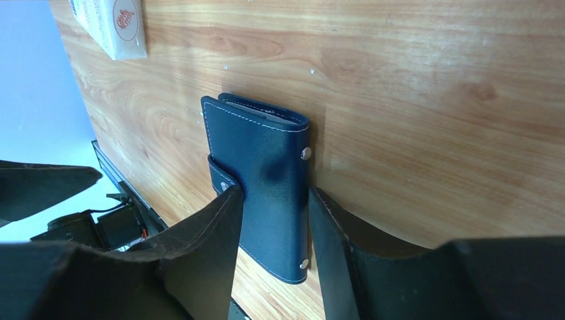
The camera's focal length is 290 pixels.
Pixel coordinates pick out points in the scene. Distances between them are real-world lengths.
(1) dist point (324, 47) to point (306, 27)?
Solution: 12 millimeters
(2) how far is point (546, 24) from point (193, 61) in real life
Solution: 183 millimeters
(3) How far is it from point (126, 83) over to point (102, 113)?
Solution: 205 millimeters
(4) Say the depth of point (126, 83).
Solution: 330 millimeters
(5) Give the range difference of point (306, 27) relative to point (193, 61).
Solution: -80 millimeters
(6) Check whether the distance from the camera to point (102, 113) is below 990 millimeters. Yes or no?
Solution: yes
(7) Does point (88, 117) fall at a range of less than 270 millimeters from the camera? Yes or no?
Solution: no
